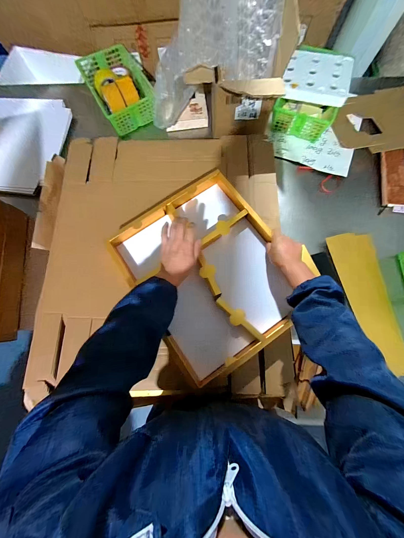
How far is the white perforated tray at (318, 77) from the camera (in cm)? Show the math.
Endpoints: (284, 72), (350, 83)
Real size ≈ 23.7 cm
Size in pixels = √((350 - 284)² + (83 - 72)²) = 67 px
Focal length ≈ 200 px
Depth = focal length × real size / size in pixels = 200 × 23.7 / 67 = 70.7 cm
